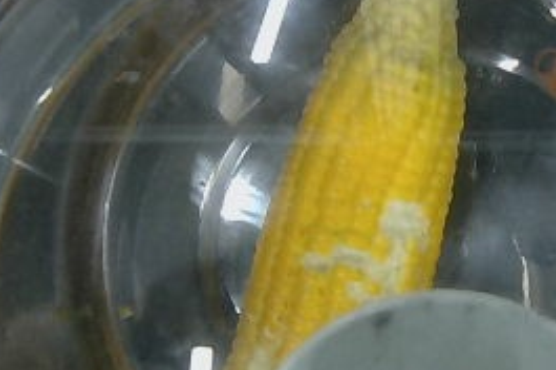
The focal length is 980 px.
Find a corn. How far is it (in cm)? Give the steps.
Pixel: (372, 198)
Opposite edges: (268, 209), (436, 265)
Apparent size = sqrt((436 - 268)**2 + (265 - 209)**2) = 177 px
Physical size ~ 4.4 cm
Depth = focal length * physical size / apparent size = 980 * 4.4 / 177 = 24.4 cm
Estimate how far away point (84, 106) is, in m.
0.212
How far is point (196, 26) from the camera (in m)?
0.218
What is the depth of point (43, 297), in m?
0.223
